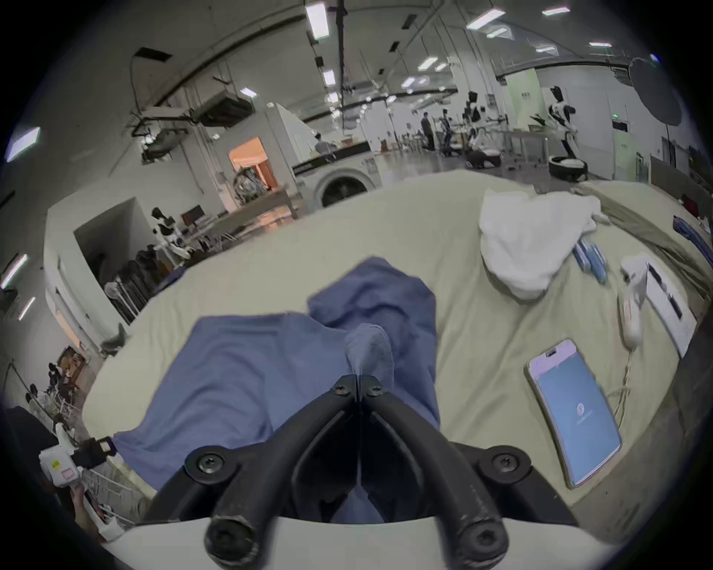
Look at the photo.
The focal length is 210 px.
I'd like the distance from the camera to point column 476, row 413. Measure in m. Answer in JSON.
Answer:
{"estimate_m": 0.155}
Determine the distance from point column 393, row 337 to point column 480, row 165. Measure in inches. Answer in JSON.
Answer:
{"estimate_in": 167.9}
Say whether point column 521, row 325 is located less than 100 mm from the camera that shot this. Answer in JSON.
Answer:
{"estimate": false}
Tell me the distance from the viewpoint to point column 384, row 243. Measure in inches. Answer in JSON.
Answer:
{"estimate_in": 18.3}
